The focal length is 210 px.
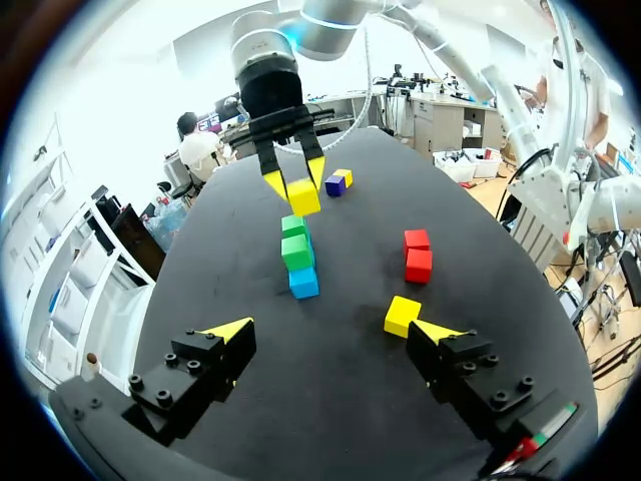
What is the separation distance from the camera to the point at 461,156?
1.67 meters

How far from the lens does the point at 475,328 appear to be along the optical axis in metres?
0.19

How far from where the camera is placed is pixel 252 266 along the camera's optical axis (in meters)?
0.32

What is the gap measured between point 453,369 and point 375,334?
0.17 meters

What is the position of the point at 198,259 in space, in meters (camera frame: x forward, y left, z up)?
(0.358, 0.259, -0.027)

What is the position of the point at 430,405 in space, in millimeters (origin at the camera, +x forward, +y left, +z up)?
(144, -98, -156)

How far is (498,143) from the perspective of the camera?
1696 millimetres

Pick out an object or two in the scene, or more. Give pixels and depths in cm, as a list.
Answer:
- green cubes (295, 252): 24.0 cm
- loose yellow cube (402, 316): 19.4 cm

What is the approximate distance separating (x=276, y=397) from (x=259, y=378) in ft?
0.10

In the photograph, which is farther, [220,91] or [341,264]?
[220,91]

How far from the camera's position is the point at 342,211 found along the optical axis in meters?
0.38

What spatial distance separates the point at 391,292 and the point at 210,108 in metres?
3.19

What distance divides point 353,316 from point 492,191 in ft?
7.09

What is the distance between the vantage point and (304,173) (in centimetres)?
52.1

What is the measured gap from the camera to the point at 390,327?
202 millimetres

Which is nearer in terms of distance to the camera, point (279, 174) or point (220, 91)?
point (279, 174)

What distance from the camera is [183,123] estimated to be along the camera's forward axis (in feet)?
4.43

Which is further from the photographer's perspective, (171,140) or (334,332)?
(171,140)
